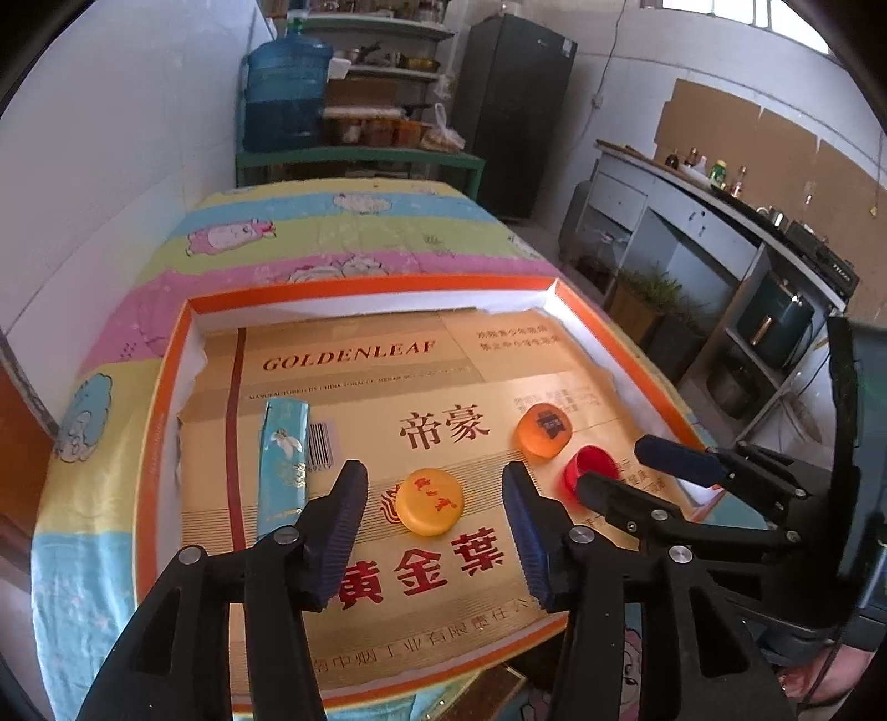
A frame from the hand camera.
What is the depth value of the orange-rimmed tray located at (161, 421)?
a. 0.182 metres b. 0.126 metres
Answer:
b
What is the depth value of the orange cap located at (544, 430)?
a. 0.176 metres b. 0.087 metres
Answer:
a
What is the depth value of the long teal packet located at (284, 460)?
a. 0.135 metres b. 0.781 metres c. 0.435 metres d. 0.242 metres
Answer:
a
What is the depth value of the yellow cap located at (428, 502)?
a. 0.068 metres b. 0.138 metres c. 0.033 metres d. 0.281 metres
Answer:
b
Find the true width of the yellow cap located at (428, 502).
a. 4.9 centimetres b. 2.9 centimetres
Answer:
b
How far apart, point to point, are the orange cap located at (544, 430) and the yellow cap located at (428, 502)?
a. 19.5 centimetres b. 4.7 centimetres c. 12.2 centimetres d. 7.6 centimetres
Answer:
d
